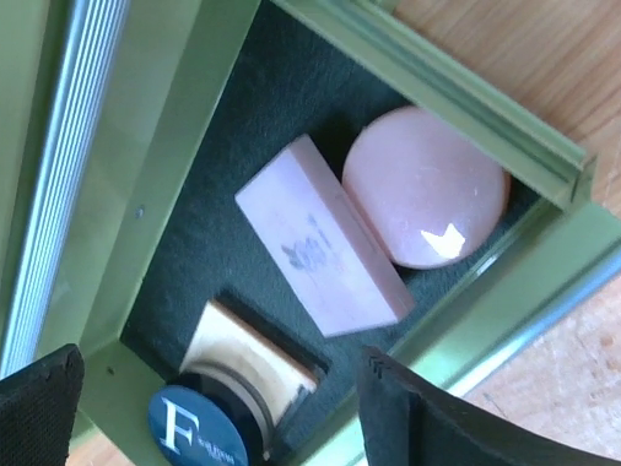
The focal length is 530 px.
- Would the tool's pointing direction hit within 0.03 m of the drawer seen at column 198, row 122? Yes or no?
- Yes.
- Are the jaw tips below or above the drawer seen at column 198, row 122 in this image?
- Below.
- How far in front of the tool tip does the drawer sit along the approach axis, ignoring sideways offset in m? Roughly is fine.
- ~0.12 m.
